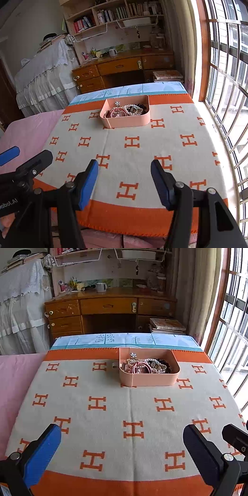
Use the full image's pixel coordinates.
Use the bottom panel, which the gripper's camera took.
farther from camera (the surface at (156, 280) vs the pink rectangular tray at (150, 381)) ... The surface at (156, 280).
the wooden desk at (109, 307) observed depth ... 45.5 inches.
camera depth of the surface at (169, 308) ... 44.9 inches.
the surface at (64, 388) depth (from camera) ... 15.7 inches.
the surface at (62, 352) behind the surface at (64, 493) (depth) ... 13.9 inches.
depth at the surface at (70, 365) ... 18.9 inches.
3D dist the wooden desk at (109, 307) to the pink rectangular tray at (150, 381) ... 38.5 inches.
